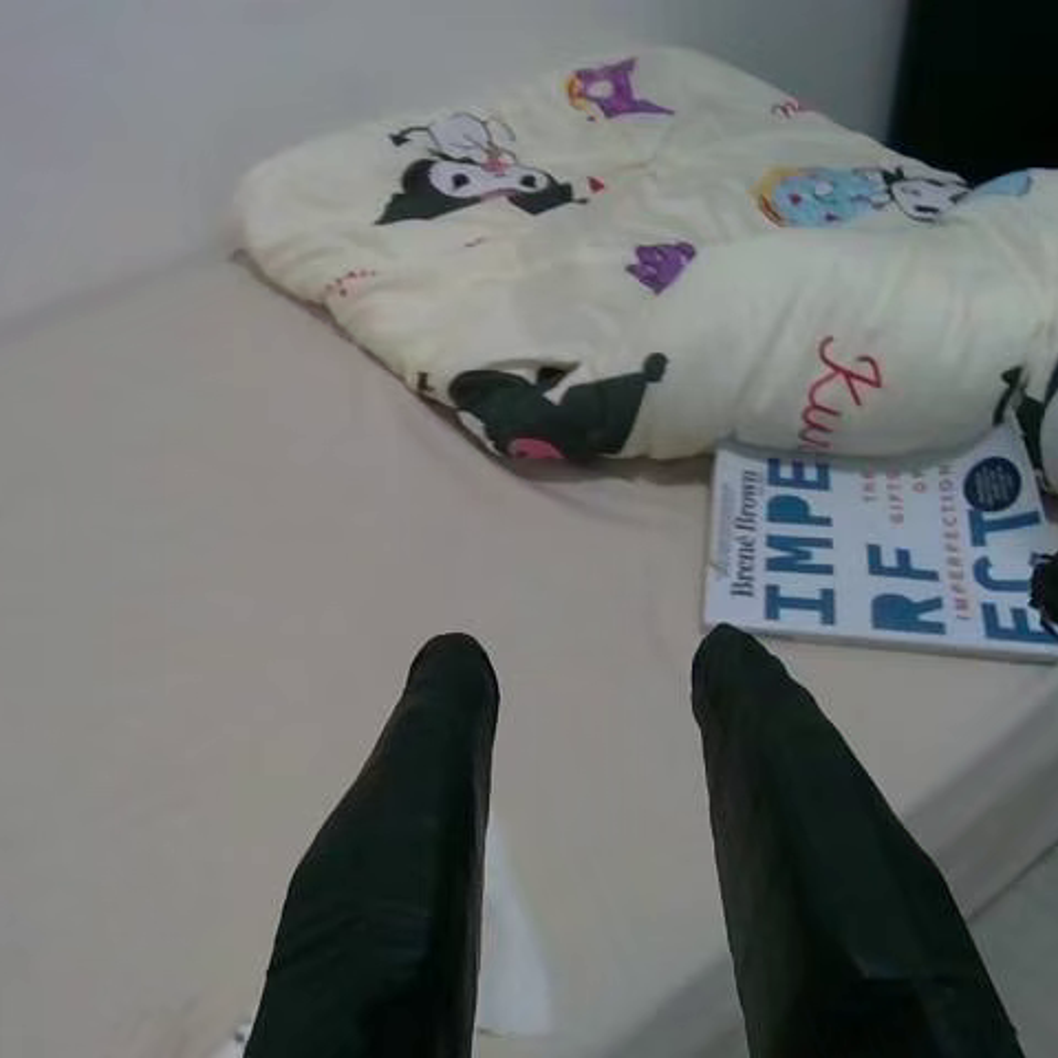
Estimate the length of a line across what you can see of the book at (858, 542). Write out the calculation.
Actual size ~ 20.0 cm
Endpoints: (710, 542), (1052, 542)
Apparent size = 1052 - 710 = 342 px
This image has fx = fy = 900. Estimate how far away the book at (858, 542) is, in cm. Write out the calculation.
Depth = focal length * actual size / apparent size = 900 * 20.0 / 342 = 52.6 cm
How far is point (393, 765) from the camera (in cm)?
7.6
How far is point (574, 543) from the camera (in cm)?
59.8
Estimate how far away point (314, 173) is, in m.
0.902
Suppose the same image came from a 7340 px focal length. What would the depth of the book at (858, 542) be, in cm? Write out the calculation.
Depth = focal length * actual size / apparent size = 7340 * 20.0 / 342 = 429.2 cm
